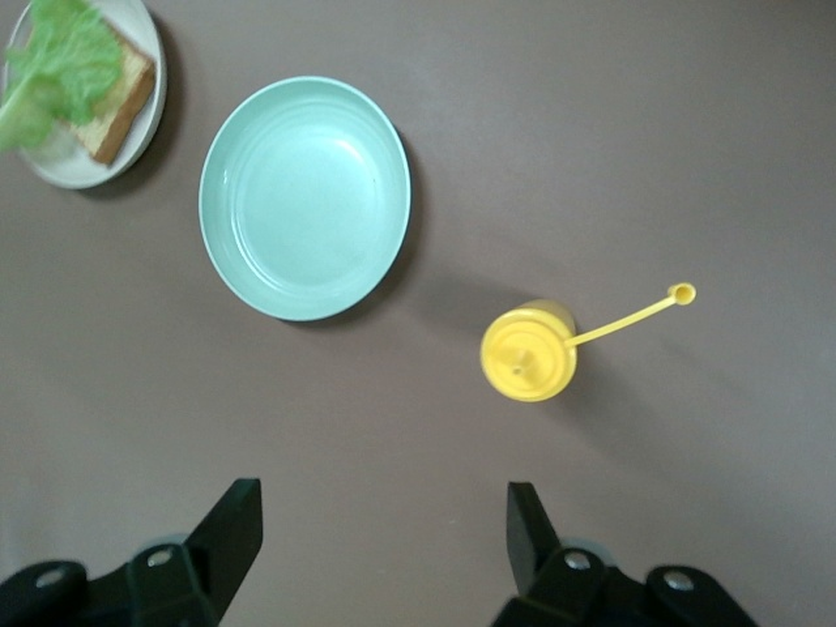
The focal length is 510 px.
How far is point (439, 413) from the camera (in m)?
0.414
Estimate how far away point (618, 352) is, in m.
0.368
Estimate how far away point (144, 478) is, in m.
0.515
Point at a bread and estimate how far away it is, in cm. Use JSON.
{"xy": [102, 136], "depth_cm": 48.0}
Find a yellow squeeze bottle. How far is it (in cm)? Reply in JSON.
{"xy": [529, 345], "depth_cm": 24.6}
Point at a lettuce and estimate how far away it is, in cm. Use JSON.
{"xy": [68, 65], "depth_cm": 46.1}
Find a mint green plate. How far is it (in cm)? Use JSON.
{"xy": [306, 176], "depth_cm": 43.6}
